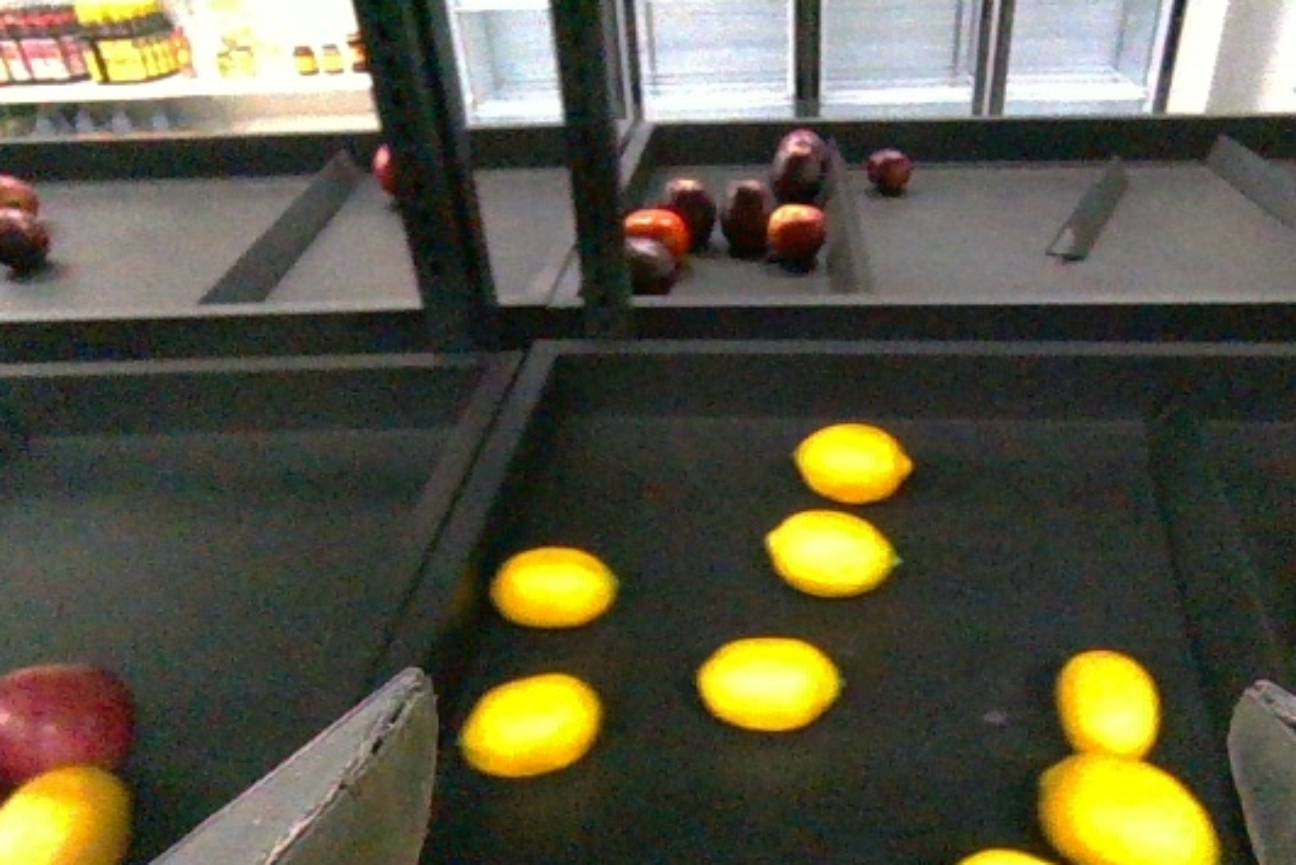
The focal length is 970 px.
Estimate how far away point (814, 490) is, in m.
0.832
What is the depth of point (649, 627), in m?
0.714
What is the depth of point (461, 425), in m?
0.826
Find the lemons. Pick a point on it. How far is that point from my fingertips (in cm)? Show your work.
Where the fingertips would meet: pixel (829, 712), depth ~ 10.0 cm
Lemons: pixel (773, 681), depth ~ 61.0 cm
Ahead = object depth - fingertip depth = 61.0 - 10.0 = 51.0 cm
Right of the fingertips ~ 0.5 cm
Down from the fingertips ~ 9.5 cm
Distance = sqrt(ahead**2 + right**2 + down**2) = sqrt(51.0**2 + 0.5**2 + 9.5**2) = 51.9 cm
